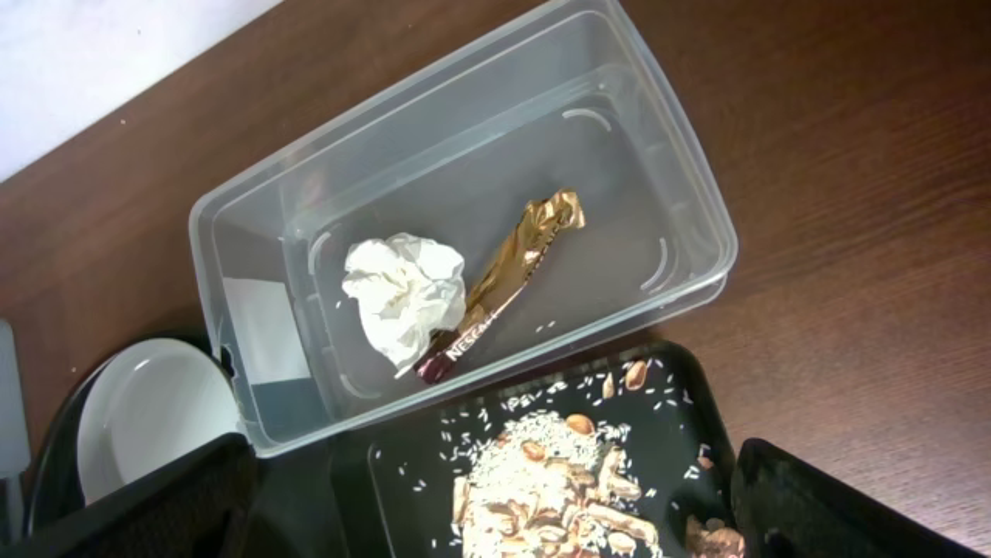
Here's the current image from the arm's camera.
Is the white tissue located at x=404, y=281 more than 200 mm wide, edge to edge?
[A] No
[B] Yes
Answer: [A]
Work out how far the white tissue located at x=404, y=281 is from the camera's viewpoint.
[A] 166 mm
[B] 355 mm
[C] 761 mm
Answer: [B]
